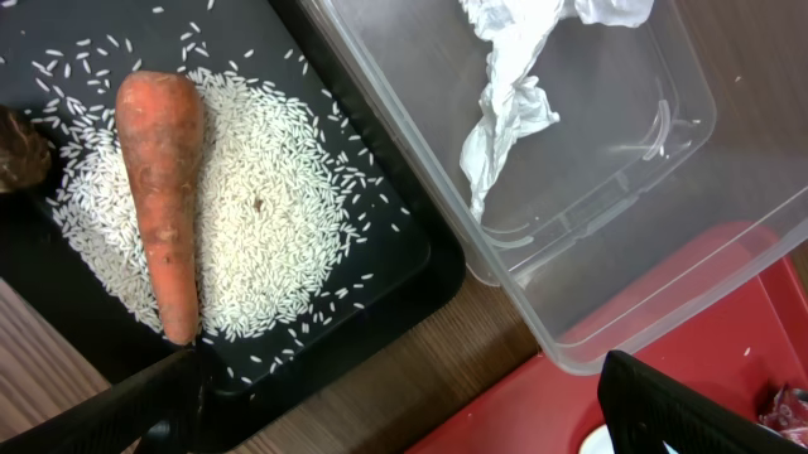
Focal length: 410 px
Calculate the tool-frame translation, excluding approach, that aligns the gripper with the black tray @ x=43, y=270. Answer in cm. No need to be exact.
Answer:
19 centimeters to the left; 4 centimeters down
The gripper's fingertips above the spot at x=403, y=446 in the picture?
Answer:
yes
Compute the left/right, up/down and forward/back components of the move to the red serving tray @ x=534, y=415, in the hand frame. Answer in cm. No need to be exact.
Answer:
9 centimeters to the right; 18 centimeters down; 13 centimeters forward
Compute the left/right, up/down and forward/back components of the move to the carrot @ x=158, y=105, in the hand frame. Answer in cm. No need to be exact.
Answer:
11 centimeters to the left; 4 centimeters up; 12 centimeters forward
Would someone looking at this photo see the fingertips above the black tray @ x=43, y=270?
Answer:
no
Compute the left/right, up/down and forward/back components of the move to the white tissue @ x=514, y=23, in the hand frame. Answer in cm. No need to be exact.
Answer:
6 centimeters to the right; 7 centimeters up; 16 centimeters forward
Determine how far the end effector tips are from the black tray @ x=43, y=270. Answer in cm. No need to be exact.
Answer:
23 centimeters
